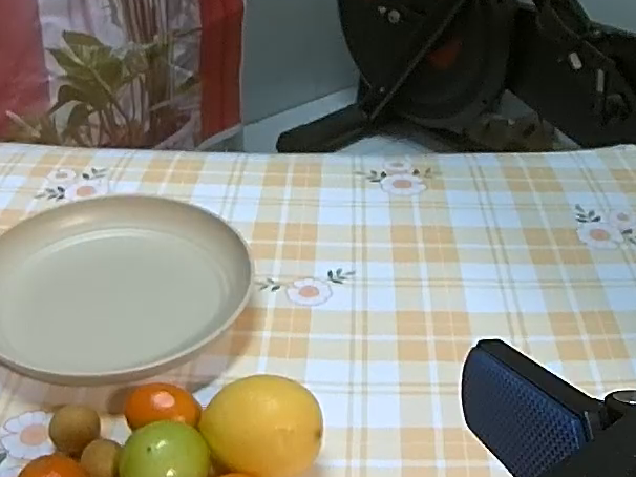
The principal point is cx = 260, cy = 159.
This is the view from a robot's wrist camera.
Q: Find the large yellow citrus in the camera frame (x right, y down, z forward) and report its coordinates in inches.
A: (1.1, 5.1, 14.5)
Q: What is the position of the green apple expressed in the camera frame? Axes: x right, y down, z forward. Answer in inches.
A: (-0.8, 5.8, 14.3)
